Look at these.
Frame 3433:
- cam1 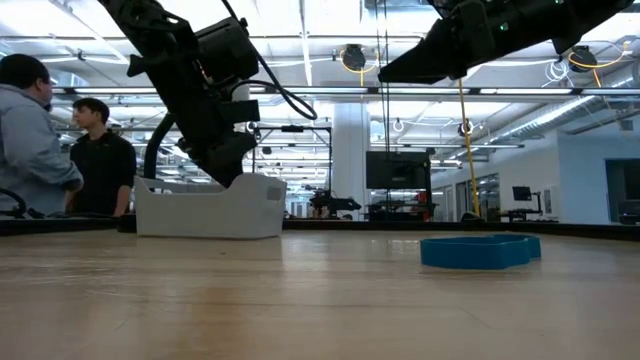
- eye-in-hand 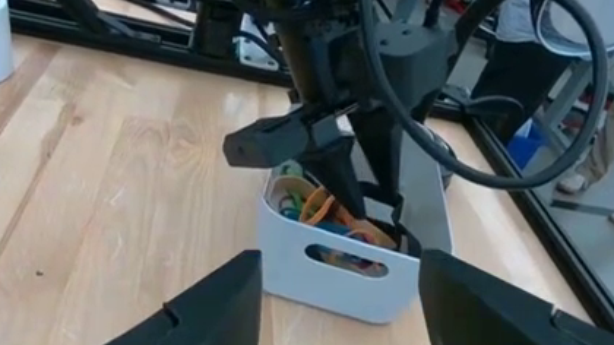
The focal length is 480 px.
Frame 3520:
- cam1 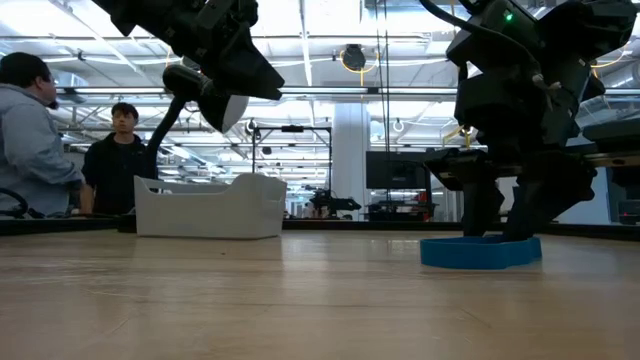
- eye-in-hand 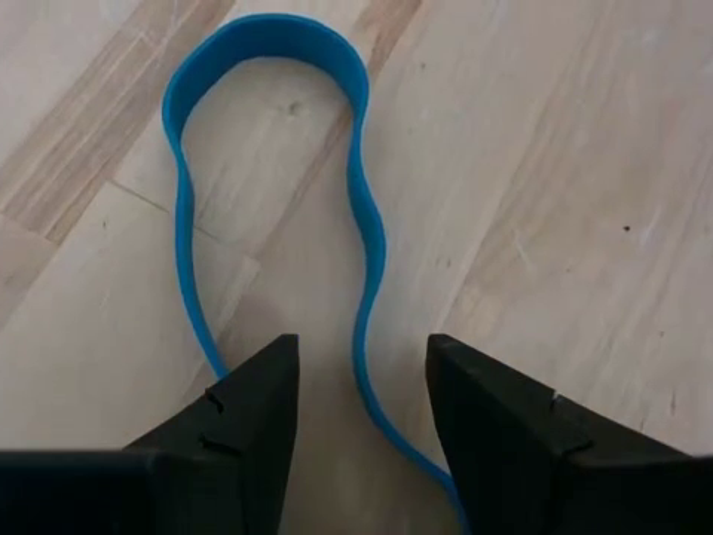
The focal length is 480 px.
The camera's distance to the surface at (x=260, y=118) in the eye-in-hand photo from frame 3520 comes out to 5.2 inches.
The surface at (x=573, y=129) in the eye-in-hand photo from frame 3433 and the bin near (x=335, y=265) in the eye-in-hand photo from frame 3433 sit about 126.5 inches from each other.
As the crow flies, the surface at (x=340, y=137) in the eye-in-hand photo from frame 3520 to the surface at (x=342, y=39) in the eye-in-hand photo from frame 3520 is 1.0 inches.
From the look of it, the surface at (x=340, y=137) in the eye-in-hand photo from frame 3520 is 5.3 inches from the camera.
